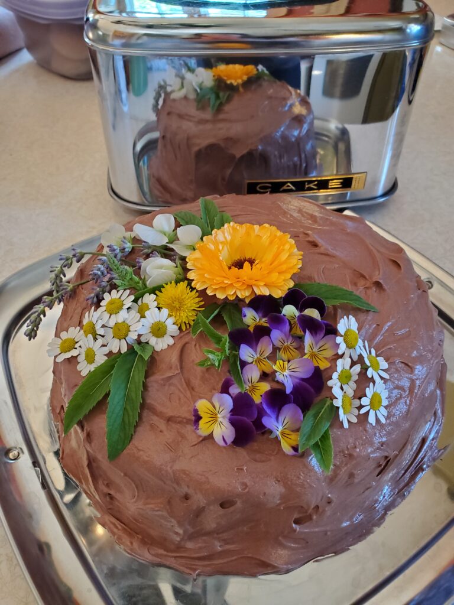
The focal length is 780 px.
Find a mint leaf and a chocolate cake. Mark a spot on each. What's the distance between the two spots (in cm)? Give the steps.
Mint leaf: pixel (125, 400), depth ≈ 41.3 cm
Chocolate cake: pixel (258, 477), depth ≈ 39.8 cm
Difference in the image plane ≈ 7.9 cm
Depth difference = 41.3 − 39.8 = 1.5 cm
Total distance = √(difference in the image plane² + depth difference²) = √(7.9² + 1.5²) = 8.0 cm
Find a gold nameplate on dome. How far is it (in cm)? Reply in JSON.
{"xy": [308, 184], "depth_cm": 64.9}
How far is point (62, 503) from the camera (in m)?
0.47
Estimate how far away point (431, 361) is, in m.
0.45
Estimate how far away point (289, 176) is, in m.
0.64
